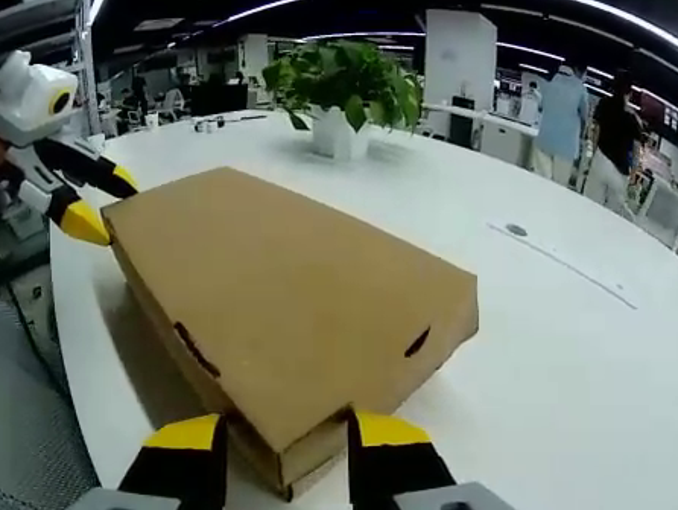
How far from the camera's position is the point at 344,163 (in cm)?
70.5

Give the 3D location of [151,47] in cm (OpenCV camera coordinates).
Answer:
(-357.0, -438.7, 472.2)

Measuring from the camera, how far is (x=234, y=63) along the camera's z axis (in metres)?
5.541

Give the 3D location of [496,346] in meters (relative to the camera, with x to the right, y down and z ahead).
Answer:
(0.147, 0.079, 0.261)

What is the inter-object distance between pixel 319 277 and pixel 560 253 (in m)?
0.458

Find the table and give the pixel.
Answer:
(587, 373)

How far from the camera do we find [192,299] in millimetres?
145

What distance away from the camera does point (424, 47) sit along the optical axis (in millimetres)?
4904

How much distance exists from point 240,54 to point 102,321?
683.6 cm

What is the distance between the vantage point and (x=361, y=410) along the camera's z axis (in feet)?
0.373

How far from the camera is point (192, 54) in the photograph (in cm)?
514.3

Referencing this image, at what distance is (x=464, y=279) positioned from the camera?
6.95 inches

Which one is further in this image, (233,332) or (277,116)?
(277,116)

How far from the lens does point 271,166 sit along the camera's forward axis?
669mm

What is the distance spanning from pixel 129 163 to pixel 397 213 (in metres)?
0.738

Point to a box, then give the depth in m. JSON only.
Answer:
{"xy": [283, 305], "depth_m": 0.147}

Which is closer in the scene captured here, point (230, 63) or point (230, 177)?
point (230, 177)

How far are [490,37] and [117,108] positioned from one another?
6.483 m

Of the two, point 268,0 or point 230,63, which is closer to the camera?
point 268,0
